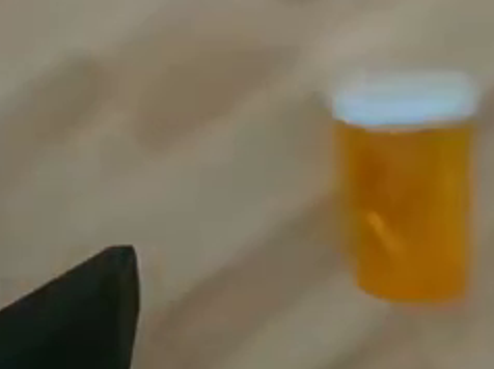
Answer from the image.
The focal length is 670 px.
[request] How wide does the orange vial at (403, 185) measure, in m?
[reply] ~0.046 m.
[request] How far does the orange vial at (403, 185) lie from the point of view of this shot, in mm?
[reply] ~227 mm.
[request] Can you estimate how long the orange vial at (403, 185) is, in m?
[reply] ~0.080 m.
